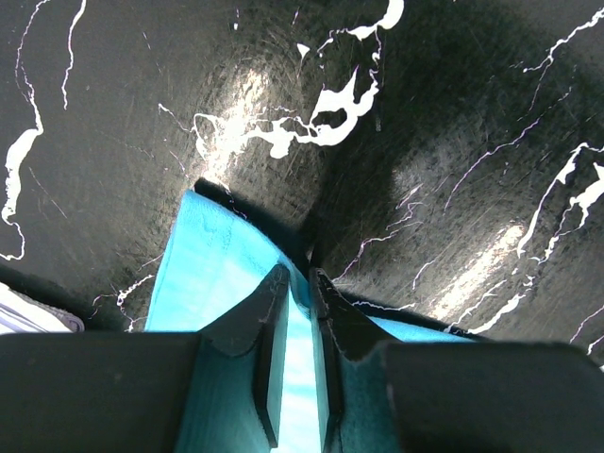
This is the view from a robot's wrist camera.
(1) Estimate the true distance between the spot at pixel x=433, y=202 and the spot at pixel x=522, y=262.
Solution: 4.4 centimetres
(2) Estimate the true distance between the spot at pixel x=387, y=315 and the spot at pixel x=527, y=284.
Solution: 5.6 centimetres
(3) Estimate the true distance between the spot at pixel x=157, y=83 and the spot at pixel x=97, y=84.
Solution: 2.2 centimetres
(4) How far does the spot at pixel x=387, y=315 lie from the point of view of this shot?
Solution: 15.7 centimetres
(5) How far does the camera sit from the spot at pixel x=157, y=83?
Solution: 12.5 centimetres
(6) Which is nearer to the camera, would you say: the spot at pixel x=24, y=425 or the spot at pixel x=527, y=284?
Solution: The spot at pixel x=24, y=425
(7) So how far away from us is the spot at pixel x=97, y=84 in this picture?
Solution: 12.7 centimetres
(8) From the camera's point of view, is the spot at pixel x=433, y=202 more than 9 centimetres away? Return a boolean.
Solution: True
